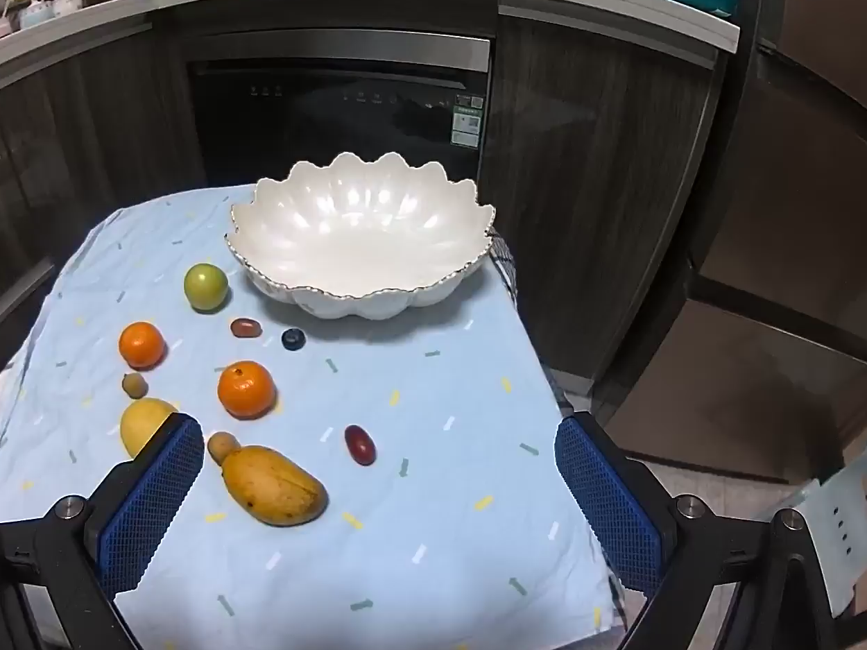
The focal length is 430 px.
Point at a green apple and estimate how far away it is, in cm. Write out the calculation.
Position in the image: (204, 284)
Endpoints: (206, 263), (206, 311)
Size in the image = 311 - 263 = 48 px
True size ≈ 4.9 cm
Distance from the camera = focal length × true size / size in the image = 430 × 4.9 / 48 = 43.9 cm
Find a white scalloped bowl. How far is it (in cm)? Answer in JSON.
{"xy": [385, 236], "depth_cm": 51.8}
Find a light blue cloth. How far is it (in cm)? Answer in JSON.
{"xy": [447, 556], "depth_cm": 24.4}
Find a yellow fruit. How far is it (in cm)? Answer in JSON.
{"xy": [143, 418], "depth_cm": 27.1}
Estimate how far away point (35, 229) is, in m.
0.557
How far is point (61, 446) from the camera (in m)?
0.290
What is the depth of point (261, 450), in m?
0.279
